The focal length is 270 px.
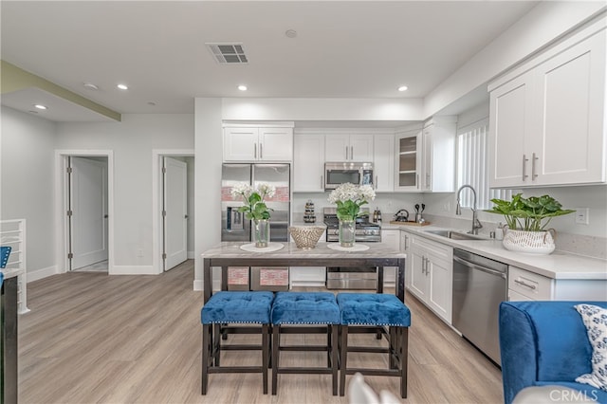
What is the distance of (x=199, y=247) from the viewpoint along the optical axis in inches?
148

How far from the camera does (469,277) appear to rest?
2293 mm

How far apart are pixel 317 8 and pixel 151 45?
1.58 metres

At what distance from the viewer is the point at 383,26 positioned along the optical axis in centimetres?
218

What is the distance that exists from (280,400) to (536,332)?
4.93 ft

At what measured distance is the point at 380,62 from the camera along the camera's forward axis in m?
2.76

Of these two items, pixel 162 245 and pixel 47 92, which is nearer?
pixel 47 92

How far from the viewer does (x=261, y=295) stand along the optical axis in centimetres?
196

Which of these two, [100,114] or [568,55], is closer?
[568,55]

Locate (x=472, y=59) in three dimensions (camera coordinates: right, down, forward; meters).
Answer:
(1.68, -1.42, 2.64)

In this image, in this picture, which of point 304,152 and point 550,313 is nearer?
point 550,313

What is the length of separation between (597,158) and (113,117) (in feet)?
18.6

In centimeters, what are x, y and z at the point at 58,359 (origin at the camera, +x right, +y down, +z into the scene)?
(-201, 129, 218)

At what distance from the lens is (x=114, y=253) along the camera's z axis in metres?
4.53

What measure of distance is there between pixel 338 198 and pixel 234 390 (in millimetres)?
1573

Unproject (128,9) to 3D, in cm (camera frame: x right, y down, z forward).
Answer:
(-132, -145, 201)

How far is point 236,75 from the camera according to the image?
3.06 meters

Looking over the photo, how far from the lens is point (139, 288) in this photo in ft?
12.6

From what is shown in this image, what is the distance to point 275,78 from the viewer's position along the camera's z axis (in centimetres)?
314

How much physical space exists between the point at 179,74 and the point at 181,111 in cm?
144

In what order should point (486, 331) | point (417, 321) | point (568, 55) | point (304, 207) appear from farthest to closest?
point (304, 207)
point (417, 321)
point (486, 331)
point (568, 55)

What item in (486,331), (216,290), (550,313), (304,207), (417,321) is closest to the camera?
(550,313)

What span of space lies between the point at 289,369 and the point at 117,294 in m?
3.02
